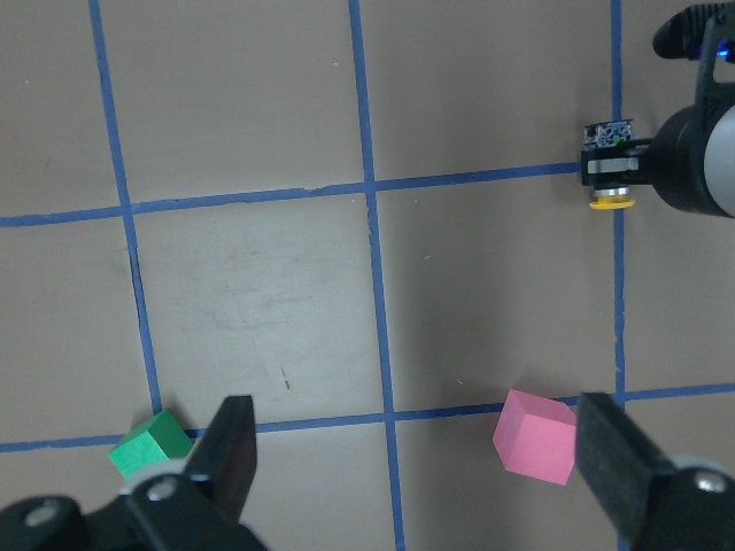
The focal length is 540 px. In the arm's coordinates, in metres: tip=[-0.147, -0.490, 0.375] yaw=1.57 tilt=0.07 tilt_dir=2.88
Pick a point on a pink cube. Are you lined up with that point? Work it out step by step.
Pink cube: pixel (534, 435)
Where the gripper would land: (391, 258)
Error right in the picture: about 0.128 m
Error up in the picture: about -0.158 m
Picture right, in the arm's axes = (cos(yaw), sin(yaw)) = (cos(1.57), sin(1.57)) = (0.001, 1.000)
Picture up, in the arm's axes = (-sin(yaw), cos(yaw)) = (-1.000, 0.001)
Move = error right * picture right + error up * picture up = 0.128 * (0.001, 1.000) + (-0.158) * (-1.000, 0.001) = (0.158, 0.128) m
Goal = tip + move = (-0.147, -0.490) + (0.158, 0.128) = (0.011, -0.362) m
Distance to move = sqrt(0.158^2 + 0.128^2) = 0.203 m
Lined up (within 0.02 m)? 0.203 >= 0.02, so no
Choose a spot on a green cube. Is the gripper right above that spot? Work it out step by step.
Green cube: pixel (159, 439)
Where the gripper would land: (391, 258)
Error right in the picture: about -0.228 m
Error up in the picture: about -0.167 m
Picture right, in the arm's axes = (cos(yaw), sin(yaw)) = (cos(1.57), sin(1.57)) = (0.001, 1.000)
Picture up, in the arm's axes = (-sin(yaw), cos(yaw)) = (-1.000, 0.001)
Move = error right * picture right + error up * picture up = -0.228 * (0.001, 1.000) + (-0.167) * (-1.000, 0.001) = (0.167, -0.228) m
Goal = tip + move = (-0.147, -0.490) + (0.167, -0.228) = (0.020, -0.718) m
Distance to move = sqrt(0.167^2 + (-0.228)^2) = 0.283 m
Lined up (within 0.02 m)? 0.283 >= 0.02, so no
